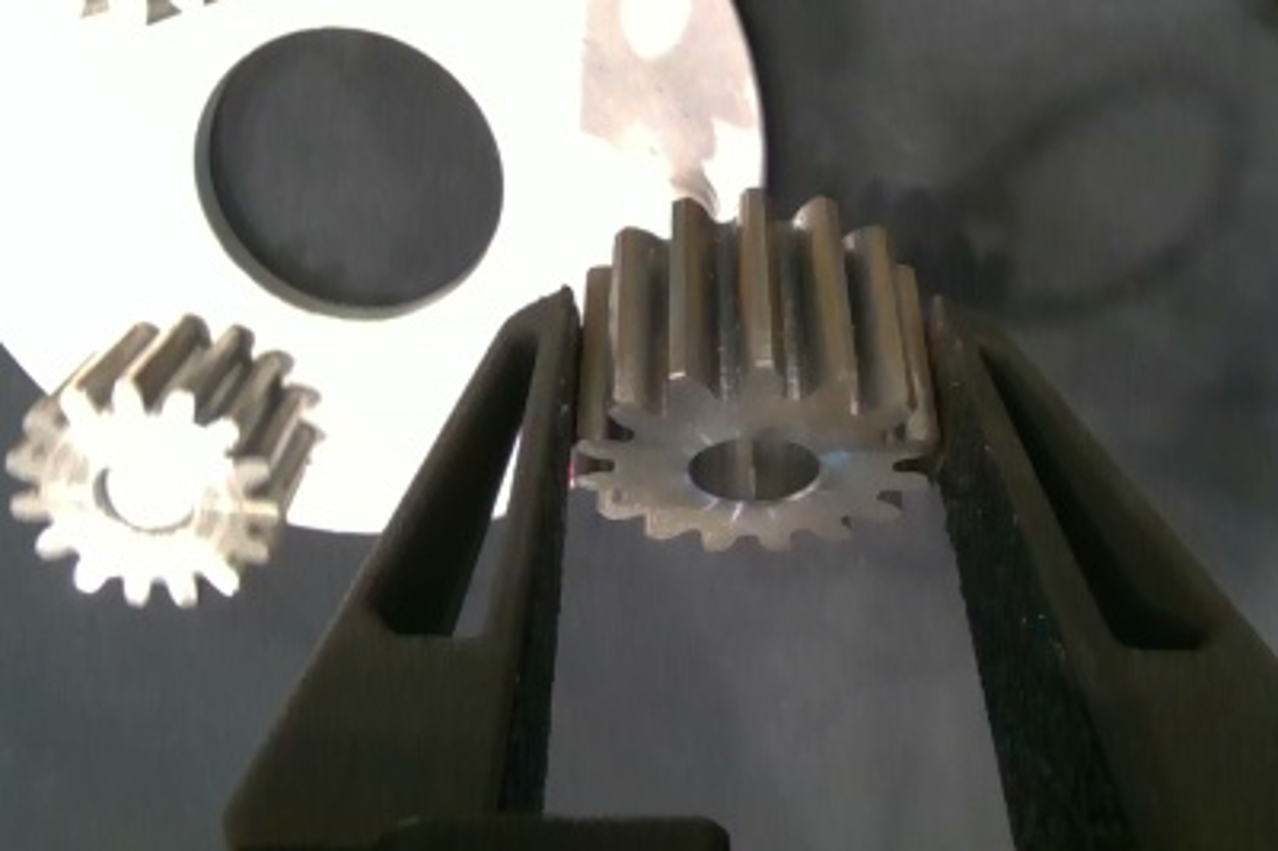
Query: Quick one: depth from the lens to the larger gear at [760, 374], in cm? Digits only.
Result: 10.4
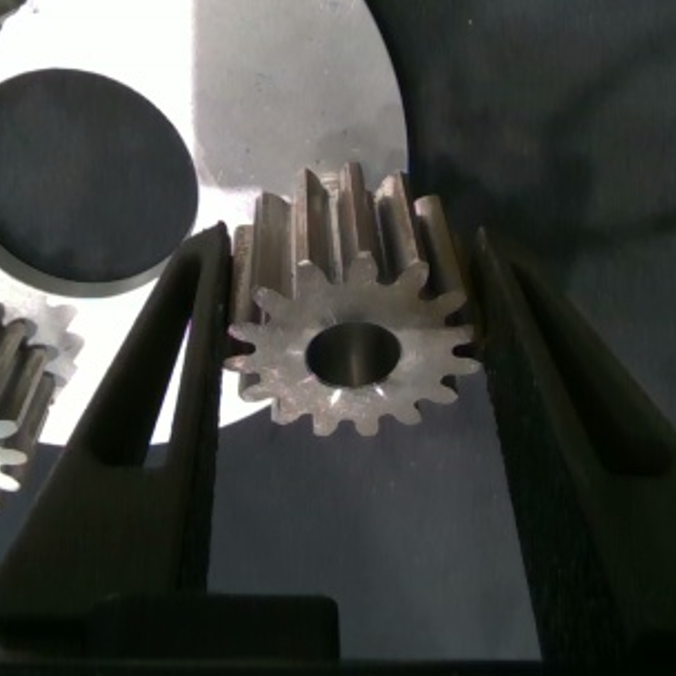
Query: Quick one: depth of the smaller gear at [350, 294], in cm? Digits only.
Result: 10.6
